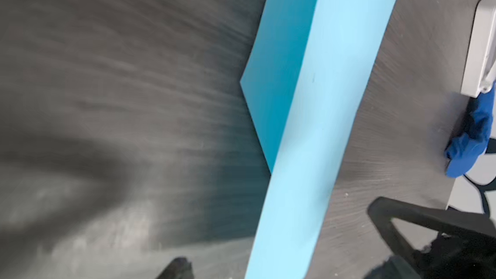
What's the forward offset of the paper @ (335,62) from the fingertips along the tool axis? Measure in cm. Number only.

10.5

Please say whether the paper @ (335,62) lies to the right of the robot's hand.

Yes

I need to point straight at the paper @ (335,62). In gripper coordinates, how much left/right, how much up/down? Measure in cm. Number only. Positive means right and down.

3.3, -3.3

